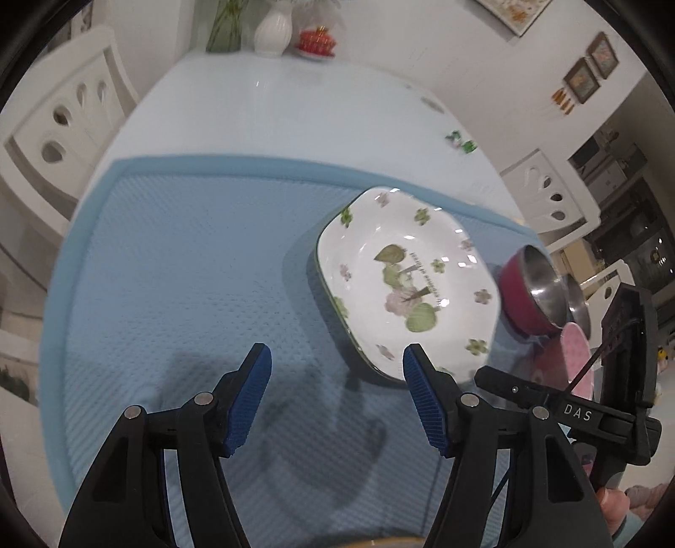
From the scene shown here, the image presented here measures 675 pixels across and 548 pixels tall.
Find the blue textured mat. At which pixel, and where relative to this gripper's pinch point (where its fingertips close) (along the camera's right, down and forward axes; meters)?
(177, 269), offset (-0.120, -0.044, 0.043)

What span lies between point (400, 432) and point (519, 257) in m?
0.232

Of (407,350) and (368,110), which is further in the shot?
(368,110)

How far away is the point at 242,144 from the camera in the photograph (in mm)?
263

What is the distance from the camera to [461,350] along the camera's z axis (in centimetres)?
20.7

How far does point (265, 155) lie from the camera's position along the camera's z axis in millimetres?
263

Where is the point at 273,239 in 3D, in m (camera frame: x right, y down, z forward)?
(-0.052, -0.035, 0.212)

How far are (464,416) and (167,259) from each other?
21.1cm

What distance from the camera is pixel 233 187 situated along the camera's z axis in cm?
22.0

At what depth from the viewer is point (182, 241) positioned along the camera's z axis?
183 mm

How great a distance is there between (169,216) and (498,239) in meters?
0.425

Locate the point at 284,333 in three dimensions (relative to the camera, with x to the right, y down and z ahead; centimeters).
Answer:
(-3.6, 3.8, 18.3)

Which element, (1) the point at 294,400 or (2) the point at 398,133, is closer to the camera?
(1) the point at 294,400

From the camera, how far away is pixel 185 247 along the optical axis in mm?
182

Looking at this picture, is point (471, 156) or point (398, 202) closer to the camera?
point (398, 202)

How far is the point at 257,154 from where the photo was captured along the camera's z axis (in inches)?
10.26

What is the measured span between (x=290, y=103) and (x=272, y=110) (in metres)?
0.045

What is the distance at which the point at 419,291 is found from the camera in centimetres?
23.5
